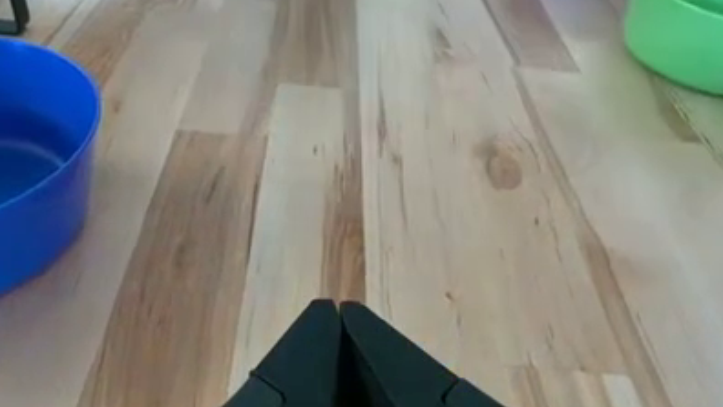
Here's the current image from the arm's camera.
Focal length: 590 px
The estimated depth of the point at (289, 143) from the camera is 27.2 centimeters.
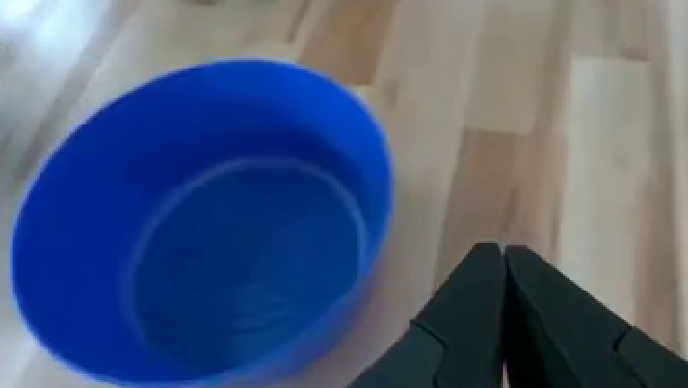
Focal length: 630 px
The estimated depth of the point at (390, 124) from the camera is 26.1 centimeters.
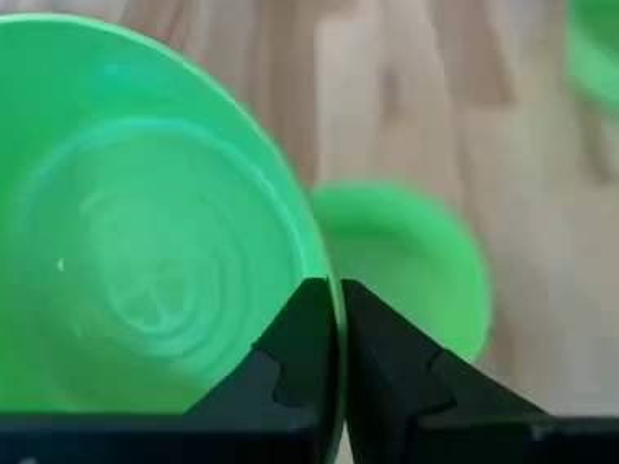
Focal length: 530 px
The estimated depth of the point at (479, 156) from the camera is 31.6 centimeters.
